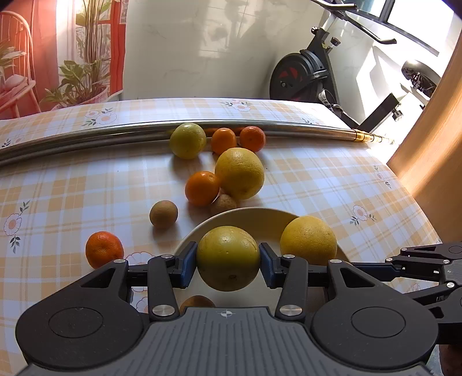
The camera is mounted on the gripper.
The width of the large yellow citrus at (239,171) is 0.050 m.
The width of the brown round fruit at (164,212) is 0.028 m.
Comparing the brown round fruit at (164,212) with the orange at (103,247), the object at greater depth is the brown round fruit.
